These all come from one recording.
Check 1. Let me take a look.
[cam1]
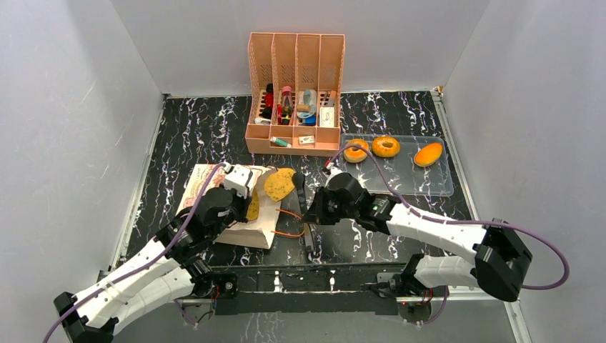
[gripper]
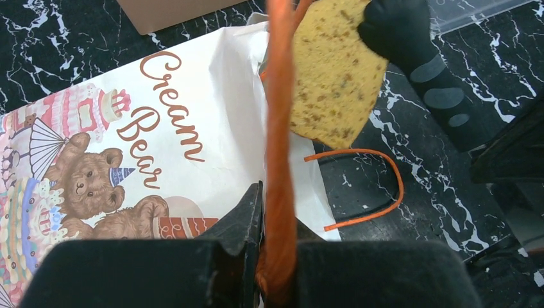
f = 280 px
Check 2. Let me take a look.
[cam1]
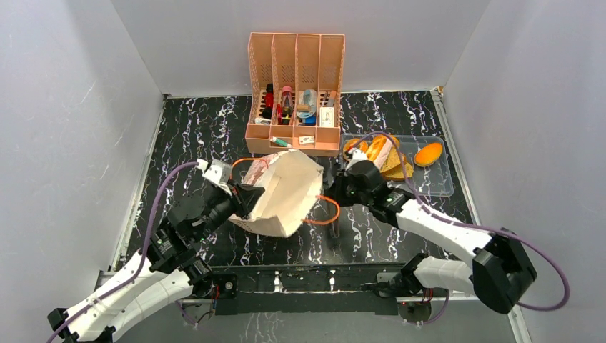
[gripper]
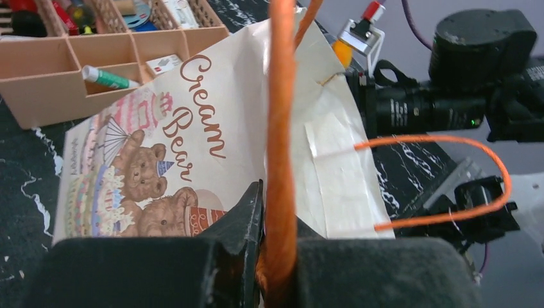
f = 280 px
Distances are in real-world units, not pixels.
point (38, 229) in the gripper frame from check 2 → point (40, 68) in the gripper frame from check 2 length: 21 centimetres
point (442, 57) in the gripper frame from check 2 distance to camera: 25 centimetres
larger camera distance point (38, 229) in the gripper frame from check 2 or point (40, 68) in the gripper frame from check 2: point (40, 68) in the gripper frame from check 2
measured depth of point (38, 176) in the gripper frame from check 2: 34 centimetres
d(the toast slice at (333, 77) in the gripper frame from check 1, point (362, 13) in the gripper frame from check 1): 5 centimetres
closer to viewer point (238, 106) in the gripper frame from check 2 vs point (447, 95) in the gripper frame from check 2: point (238, 106) in the gripper frame from check 2
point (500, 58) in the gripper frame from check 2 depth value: 24 centimetres
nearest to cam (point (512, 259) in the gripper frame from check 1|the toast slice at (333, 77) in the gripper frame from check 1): the toast slice at (333, 77) in the gripper frame from check 1
